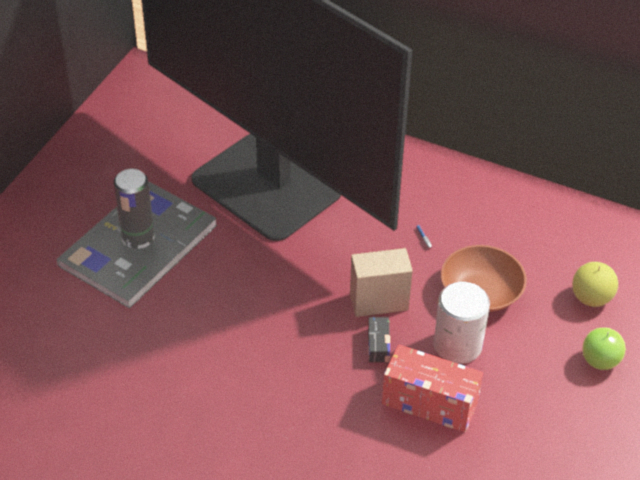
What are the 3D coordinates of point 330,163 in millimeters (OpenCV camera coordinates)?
(16, -119, 2023)

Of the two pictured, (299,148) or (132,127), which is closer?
(299,148)

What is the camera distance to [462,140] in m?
2.516

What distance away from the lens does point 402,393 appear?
187.1 cm

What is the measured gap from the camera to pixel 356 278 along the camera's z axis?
1.962m

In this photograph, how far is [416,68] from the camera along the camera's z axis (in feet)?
8.013

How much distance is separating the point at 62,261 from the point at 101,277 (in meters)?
0.073

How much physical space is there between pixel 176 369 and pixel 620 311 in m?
0.694

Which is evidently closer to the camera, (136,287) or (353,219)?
(136,287)

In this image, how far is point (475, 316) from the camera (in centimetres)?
188.4

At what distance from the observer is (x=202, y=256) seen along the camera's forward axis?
210.2 cm

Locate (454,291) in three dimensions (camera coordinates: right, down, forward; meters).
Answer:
(0.197, 0.076, 1.914)

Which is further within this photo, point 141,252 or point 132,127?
point 132,127

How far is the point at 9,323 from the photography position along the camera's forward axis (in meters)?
2.003

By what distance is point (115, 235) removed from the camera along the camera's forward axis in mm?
2106

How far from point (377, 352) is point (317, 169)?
1.034 feet

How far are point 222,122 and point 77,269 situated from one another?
422 millimetres

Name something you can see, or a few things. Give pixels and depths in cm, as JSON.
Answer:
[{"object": "bowl", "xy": [487, 273], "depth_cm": 208.0}, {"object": "book", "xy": [142, 265], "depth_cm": 206.3}]
